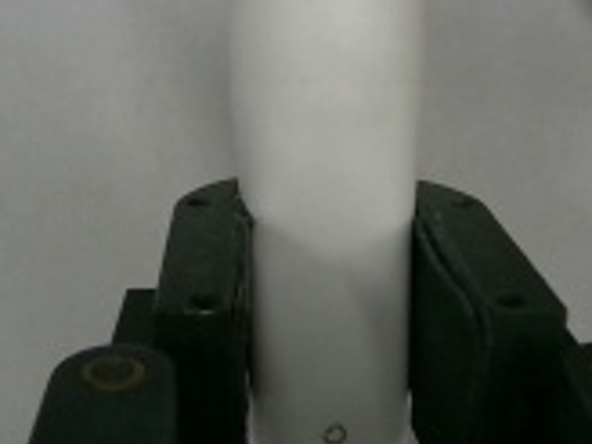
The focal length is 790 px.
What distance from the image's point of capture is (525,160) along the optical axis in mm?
136

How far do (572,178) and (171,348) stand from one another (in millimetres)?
89

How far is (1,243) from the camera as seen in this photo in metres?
0.133

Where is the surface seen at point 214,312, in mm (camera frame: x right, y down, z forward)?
(-7, 8, 71)

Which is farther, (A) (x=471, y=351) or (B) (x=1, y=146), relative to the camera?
(B) (x=1, y=146)

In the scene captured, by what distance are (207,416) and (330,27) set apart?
0.137 ft

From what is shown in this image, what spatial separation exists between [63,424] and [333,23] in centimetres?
4.8

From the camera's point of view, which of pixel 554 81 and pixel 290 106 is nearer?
pixel 290 106

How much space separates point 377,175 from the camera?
8.7 cm

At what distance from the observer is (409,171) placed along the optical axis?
9.1cm

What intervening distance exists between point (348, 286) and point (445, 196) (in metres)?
0.018

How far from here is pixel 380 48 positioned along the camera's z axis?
3.32 inches

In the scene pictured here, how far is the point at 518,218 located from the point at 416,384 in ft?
0.180

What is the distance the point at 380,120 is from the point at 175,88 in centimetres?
6.0

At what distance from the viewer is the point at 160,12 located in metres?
0.138

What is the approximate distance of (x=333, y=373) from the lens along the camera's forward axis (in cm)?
8.8

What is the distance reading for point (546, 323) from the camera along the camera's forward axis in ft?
0.235

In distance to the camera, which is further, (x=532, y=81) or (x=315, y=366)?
(x=532, y=81)

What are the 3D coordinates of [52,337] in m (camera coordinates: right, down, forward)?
(-0.041, 0.019, 0.131)

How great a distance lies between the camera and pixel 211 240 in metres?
0.084

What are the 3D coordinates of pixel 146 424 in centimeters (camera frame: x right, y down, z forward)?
(-1.2, 1.6, 6.1)
